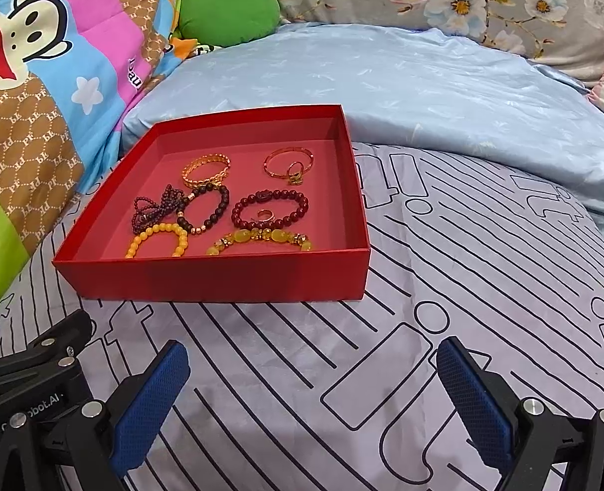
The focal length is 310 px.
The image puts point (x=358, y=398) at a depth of 16.0 cm.
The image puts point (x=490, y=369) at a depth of 16.0 cm.
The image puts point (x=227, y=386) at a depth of 16.9 cm.
